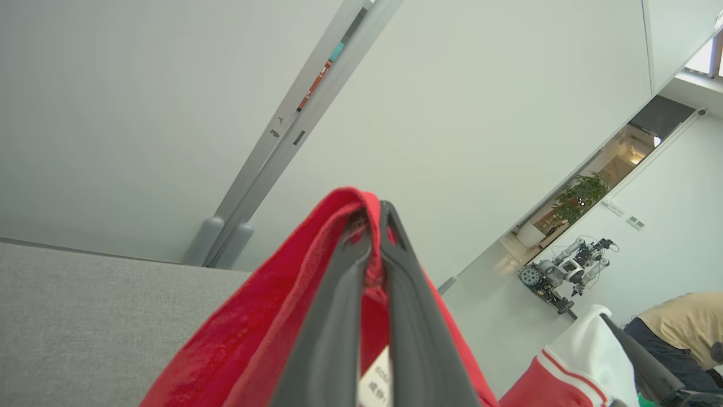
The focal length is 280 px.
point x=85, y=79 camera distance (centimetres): 37
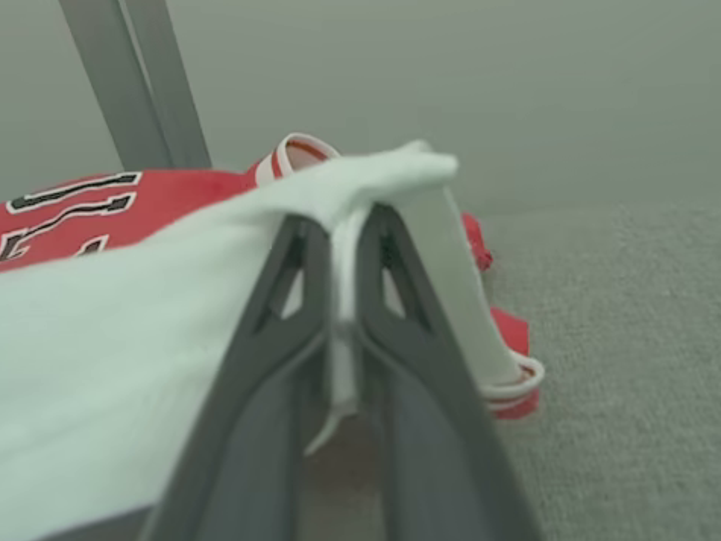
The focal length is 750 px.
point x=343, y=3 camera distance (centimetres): 50
